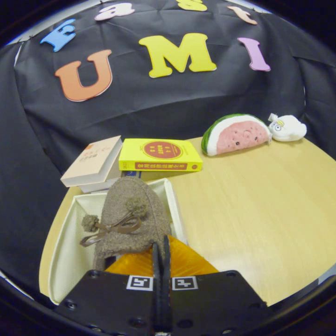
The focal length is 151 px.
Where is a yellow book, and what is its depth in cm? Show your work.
Pixel: (160, 155)
Edges: (120, 154), (199, 154)
Size in the image = 199 − 120 = 79 px
Real size ≈ 26.8 cm
Distance = focal length × real size / size in the image = 151 × 26.8 / 79 = 51.2 cm
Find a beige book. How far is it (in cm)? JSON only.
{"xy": [93, 161], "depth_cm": 48.2}
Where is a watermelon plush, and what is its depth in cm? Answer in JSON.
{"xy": [235, 134], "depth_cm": 49.8}
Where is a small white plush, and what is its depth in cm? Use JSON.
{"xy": [287, 128], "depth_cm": 48.0}
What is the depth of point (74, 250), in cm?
18.8
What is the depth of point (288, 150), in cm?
49.9
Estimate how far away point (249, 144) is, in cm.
52.1
